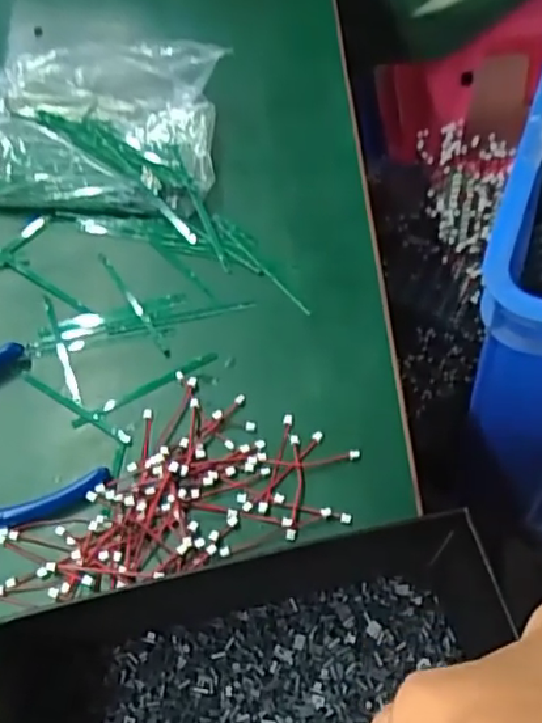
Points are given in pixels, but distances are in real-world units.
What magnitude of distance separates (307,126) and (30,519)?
1.083 ft

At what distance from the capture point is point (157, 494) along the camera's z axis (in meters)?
0.376

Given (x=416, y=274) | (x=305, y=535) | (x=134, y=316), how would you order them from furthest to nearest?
1. (x=416, y=274)
2. (x=134, y=316)
3. (x=305, y=535)

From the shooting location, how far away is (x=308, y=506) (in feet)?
1.228

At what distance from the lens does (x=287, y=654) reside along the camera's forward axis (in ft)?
0.972

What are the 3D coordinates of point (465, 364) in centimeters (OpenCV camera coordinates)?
(21.4, 0.5, 83.2)

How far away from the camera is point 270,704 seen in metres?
0.284

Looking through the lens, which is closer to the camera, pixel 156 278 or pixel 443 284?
pixel 156 278

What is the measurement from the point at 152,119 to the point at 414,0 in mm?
641

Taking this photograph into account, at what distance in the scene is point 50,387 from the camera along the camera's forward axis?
42.8 centimetres

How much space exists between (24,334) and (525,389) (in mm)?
355

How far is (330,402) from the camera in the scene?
40.9cm

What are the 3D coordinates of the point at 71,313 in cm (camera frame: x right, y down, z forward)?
(-11.8, -2.7, 45.5)

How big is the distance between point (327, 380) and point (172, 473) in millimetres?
102

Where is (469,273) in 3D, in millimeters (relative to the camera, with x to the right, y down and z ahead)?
(198, -86, 763)

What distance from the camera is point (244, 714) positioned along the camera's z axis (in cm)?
28.1

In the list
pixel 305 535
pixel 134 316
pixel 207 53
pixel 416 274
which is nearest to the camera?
pixel 305 535

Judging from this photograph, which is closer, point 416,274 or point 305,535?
point 305,535

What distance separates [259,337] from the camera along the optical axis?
1.433 ft

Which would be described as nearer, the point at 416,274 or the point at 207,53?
the point at 207,53

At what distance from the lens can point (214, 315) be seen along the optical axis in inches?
17.58

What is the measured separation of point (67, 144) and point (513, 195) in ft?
0.975

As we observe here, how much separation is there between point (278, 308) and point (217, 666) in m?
0.221
